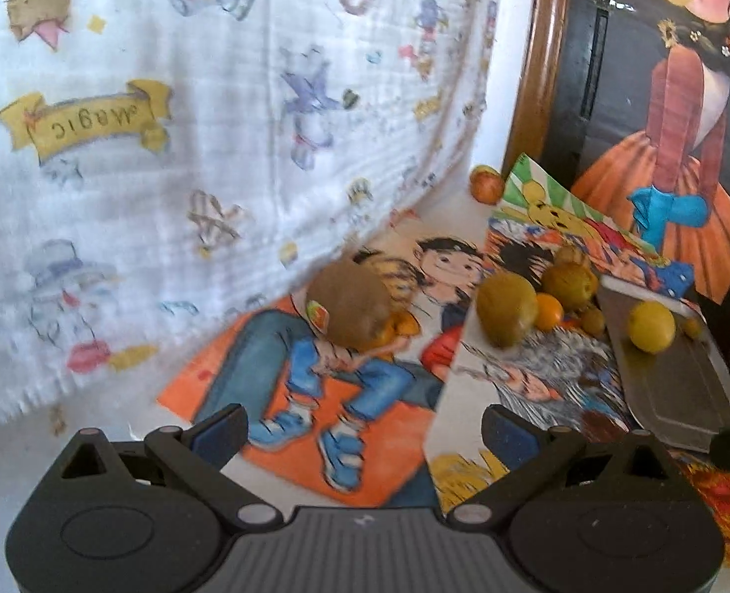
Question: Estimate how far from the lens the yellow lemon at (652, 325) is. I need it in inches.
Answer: 11.4 in

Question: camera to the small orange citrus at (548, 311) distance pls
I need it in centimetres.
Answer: 30.6 cm

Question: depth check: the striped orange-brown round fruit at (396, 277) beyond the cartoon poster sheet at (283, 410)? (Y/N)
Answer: Y

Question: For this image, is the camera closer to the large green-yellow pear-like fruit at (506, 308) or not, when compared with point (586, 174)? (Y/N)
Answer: Y

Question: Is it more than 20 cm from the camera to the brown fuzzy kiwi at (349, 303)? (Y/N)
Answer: Y

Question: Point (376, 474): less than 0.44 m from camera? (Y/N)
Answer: Y

